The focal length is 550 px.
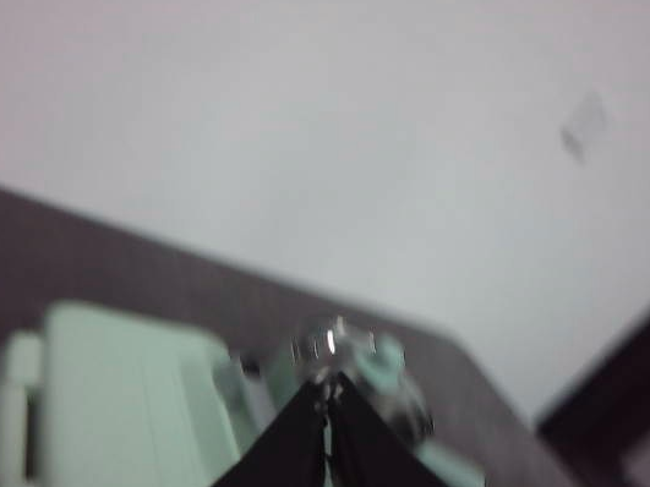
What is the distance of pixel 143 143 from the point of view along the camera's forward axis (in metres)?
0.730

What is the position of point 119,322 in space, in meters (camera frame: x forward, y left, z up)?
(0.472, 0.174, -0.067)

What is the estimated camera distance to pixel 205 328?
0.698m

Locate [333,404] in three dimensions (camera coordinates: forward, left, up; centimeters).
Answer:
(10.3, -0.2, -3.0)

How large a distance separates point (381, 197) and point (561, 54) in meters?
0.361

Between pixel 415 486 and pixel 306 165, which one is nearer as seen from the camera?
pixel 415 486

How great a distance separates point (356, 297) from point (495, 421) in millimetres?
330

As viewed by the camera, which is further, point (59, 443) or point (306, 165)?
point (306, 165)

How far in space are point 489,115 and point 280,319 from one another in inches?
18.54

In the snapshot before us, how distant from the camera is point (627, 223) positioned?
121.1cm

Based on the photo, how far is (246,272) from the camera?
90.3 centimetres

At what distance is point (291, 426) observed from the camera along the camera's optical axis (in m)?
0.094

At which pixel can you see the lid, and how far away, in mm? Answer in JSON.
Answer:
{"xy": [337, 345], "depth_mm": 552}

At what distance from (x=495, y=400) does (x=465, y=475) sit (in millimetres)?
562

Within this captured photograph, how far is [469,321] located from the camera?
47.88 inches

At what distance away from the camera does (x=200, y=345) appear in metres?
0.512

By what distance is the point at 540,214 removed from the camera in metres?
1.097

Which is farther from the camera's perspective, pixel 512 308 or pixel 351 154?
pixel 512 308
